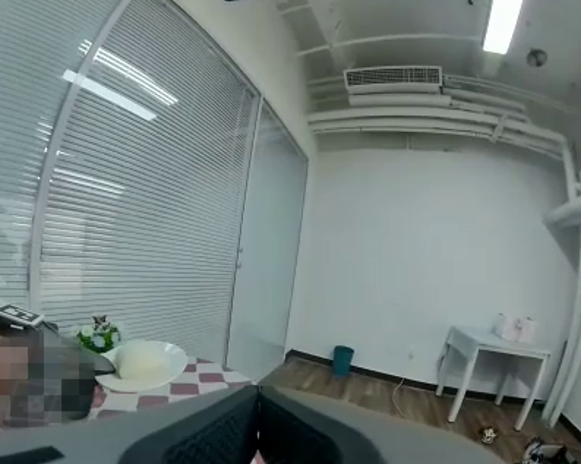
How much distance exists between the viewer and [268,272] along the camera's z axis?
71.77 inches

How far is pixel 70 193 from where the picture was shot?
0.549m

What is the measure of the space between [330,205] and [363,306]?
1.204 metres

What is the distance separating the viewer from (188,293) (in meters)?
1.034

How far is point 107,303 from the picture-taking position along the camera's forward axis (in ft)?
2.126

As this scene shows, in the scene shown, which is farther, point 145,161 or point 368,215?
point 368,215

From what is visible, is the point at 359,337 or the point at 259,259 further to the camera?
the point at 359,337

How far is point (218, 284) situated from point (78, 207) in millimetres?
857

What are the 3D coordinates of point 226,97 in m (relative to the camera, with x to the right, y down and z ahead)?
(-0.371, -0.846, 1.282)

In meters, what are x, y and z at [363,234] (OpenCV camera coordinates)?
(0.806, 0.016, 2.428)

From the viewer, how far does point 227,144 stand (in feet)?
4.302

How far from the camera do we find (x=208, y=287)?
1177mm

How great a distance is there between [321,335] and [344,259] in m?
0.915

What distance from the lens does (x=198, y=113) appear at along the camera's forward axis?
3.565 ft

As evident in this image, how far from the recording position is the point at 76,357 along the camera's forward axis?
0.176 m

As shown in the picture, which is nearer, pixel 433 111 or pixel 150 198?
pixel 150 198

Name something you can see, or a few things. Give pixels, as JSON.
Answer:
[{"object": "small white side table", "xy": [505, 344]}]

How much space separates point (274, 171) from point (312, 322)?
1.685 meters
